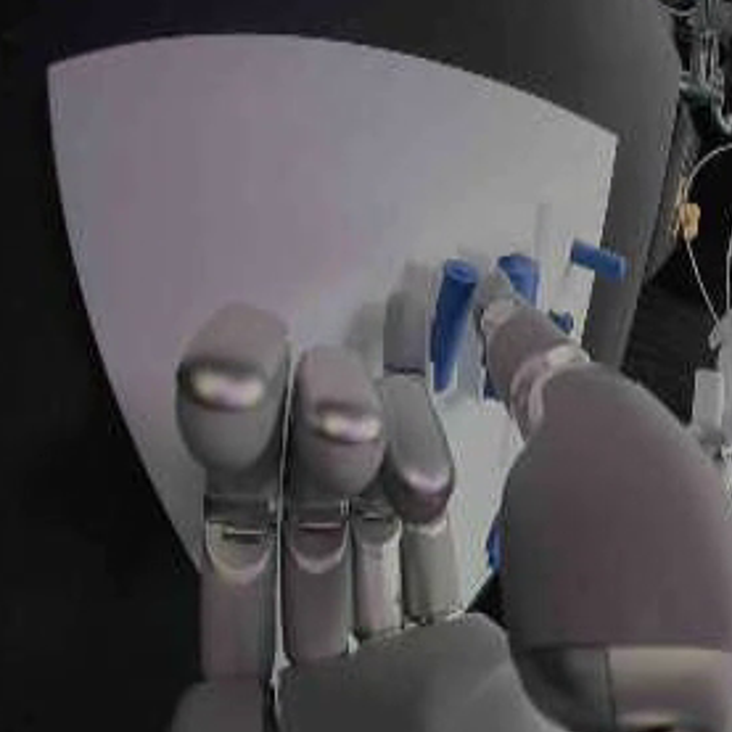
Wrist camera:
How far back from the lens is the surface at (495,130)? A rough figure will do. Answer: Estimated at 15 centimetres.
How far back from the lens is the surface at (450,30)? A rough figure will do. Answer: Estimated at 12 centimetres.
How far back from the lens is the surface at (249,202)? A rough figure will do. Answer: Estimated at 10 centimetres.
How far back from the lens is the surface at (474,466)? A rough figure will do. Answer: Estimated at 24 centimetres.
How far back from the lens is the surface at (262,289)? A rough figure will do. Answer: Estimated at 11 centimetres.
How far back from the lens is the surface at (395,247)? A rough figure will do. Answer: Estimated at 14 centimetres.
